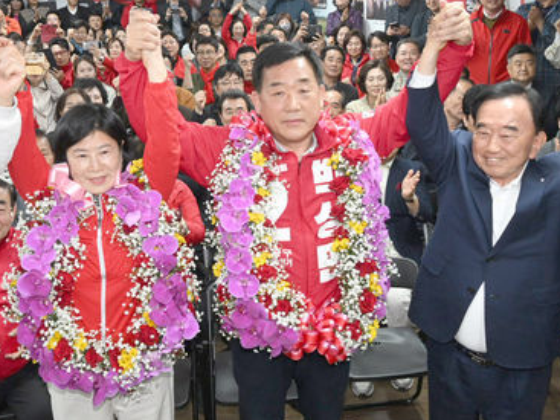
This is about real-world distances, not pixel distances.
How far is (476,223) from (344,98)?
3.74 m

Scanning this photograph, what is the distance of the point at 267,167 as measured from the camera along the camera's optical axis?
252cm

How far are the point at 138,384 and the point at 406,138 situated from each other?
1.42 meters

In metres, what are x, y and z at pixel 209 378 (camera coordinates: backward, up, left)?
(-3.41, -0.84, 0.35)

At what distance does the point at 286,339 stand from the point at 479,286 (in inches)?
28.6

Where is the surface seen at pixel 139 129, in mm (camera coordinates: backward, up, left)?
(-2516, 303, 526)

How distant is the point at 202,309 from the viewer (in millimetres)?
3461

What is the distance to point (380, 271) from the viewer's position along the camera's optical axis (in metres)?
2.67

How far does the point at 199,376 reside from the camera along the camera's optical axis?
3.71 m

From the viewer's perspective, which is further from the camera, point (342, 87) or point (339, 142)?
point (342, 87)

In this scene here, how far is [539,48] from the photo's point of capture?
736 cm

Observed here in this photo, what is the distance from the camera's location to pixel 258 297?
8.20ft

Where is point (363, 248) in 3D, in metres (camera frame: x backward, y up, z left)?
(-2.56, -0.14, -0.31)

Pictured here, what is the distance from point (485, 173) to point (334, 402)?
41.0 inches

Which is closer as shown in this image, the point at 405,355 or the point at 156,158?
the point at 156,158

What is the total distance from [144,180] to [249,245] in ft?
1.62

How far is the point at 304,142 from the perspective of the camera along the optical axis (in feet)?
8.37

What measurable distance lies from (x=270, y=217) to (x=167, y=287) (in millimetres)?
476

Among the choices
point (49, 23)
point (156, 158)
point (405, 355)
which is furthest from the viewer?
point (49, 23)

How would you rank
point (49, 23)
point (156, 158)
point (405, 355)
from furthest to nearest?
point (49, 23), point (405, 355), point (156, 158)

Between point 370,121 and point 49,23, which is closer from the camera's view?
point 370,121

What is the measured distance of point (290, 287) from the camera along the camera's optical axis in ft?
8.23

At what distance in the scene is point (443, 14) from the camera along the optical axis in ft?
7.45
